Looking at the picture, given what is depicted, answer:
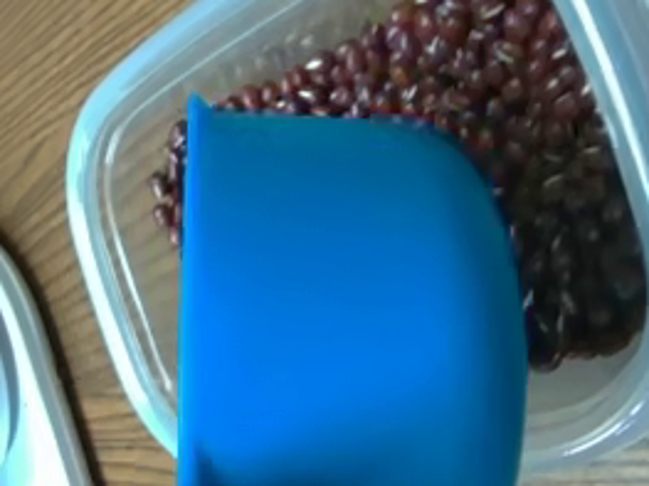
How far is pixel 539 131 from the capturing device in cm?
17.8

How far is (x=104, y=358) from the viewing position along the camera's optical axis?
0.360 metres

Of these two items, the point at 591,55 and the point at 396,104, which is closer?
the point at 591,55

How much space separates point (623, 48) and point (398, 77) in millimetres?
69

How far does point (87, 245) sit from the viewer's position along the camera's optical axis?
0.228m

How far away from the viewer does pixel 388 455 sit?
4.05 inches

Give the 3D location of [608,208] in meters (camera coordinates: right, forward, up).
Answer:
(0.056, 0.171, 0.007)

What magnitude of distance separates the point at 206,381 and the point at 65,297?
0.966 feet

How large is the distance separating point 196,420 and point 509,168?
0.110 m

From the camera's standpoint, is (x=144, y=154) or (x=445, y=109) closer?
(x=445, y=109)

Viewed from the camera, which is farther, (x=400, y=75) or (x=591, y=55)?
(x=400, y=75)

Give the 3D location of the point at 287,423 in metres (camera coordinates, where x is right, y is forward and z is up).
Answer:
(-0.005, 0.098, -0.022)

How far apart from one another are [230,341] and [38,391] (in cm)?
30.0

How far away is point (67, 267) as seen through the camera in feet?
1.196

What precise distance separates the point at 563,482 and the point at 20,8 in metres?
0.289

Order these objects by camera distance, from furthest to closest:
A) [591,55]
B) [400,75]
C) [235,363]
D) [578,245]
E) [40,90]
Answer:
[40,90]
[400,75]
[578,245]
[591,55]
[235,363]

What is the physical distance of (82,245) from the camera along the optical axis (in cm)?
22.8

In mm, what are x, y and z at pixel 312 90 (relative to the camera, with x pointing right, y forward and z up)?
(-4, 209, 39)

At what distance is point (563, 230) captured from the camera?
0.176 metres

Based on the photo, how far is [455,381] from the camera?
4.24 inches

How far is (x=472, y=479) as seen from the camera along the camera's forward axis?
0.108 m

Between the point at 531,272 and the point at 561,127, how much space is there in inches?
1.22

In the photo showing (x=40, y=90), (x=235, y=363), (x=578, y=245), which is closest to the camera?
(x=235, y=363)
